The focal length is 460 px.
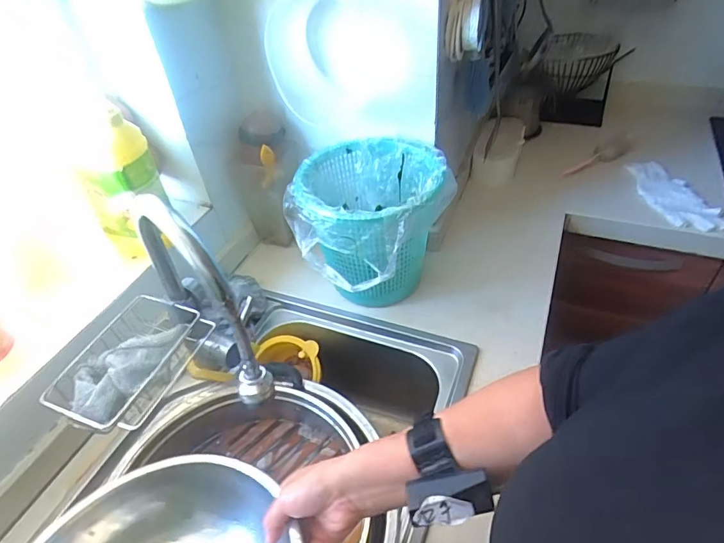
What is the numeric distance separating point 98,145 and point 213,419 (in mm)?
459

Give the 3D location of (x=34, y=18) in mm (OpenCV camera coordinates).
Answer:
(-474, -367, 663)

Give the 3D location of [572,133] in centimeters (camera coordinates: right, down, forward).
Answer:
(59.1, -38.8, 128.6)

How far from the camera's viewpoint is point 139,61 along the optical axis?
678mm

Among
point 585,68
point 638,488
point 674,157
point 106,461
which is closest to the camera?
point 638,488

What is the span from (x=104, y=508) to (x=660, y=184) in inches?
45.32

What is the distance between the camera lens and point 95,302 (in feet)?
2.318

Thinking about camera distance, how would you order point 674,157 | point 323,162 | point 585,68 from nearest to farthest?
point 323,162 < point 585,68 < point 674,157

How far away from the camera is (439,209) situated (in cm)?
69.0

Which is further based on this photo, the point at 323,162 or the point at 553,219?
the point at 553,219

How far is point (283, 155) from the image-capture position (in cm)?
84.6

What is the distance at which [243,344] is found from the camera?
494mm

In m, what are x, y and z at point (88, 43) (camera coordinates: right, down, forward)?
(-0.405, -0.338, 0.678)

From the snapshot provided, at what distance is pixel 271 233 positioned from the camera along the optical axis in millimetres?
948

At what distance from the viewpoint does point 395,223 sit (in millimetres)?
638

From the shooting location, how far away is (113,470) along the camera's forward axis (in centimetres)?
63.3

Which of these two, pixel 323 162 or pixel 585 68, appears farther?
pixel 585 68

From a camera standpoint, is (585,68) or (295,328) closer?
(295,328)

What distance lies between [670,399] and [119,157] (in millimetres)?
647

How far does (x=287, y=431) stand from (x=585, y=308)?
0.853m

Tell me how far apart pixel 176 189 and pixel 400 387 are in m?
0.562

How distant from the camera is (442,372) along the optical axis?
708 mm

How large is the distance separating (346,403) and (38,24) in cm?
71.5
